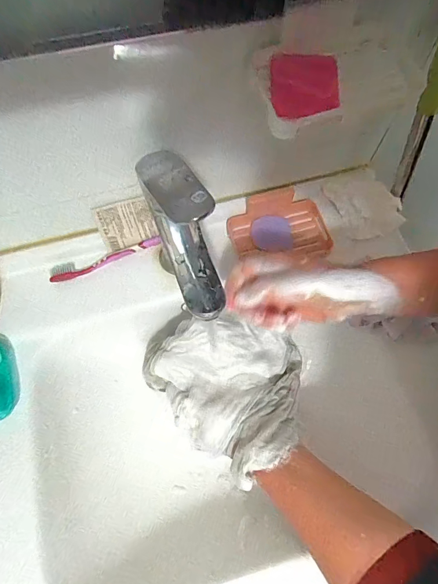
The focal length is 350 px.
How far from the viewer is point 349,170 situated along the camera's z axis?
19.04 inches

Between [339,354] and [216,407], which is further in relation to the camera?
[339,354]

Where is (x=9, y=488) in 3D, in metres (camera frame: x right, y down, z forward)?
(-0.221, 0.207, 0.375)

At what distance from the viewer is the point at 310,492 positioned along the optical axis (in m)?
0.327

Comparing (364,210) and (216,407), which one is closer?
(216,407)

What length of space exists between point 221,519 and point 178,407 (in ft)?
0.515

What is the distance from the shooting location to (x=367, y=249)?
0.479m

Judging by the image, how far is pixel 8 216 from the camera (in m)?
0.401

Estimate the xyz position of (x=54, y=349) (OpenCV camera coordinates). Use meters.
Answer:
(-0.208, 0.073, 0.447)

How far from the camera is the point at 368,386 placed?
0.449m

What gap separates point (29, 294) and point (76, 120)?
0.733ft

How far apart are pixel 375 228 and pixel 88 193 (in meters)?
0.363

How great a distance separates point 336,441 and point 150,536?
0.248m

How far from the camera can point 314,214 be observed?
18.96 inches

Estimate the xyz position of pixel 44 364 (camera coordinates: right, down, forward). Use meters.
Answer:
(-0.215, 0.089, 0.437)

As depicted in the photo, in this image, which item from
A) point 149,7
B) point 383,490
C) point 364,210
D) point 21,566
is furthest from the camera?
point 149,7

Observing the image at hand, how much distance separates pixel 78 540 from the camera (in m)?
0.374

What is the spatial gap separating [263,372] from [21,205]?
338 millimetres

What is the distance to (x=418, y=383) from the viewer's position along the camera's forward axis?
42.6cm

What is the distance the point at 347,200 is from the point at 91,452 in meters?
0.463

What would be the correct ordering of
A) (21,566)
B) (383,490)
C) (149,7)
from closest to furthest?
1. (21,566)
2. (383,490)
3. (149,7)

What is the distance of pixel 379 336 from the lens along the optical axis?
0.443 m
